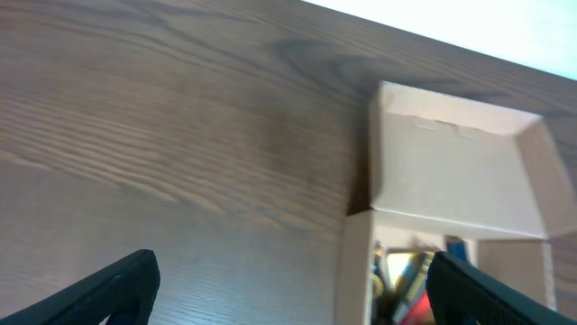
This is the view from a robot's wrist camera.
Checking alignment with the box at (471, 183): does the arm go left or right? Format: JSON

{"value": "right"}

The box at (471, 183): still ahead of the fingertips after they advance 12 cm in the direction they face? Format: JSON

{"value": true}

